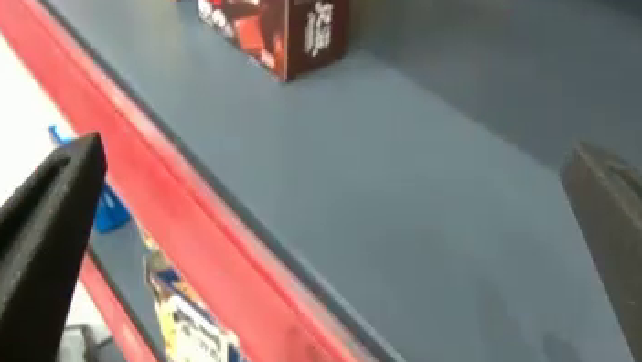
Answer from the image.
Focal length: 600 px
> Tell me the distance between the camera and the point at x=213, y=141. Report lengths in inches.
11.9
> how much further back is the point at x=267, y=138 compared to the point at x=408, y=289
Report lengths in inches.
2.3
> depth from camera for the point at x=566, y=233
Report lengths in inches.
10.6
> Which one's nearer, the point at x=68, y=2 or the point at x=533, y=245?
point at x=533, y=245
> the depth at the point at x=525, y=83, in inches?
13.6
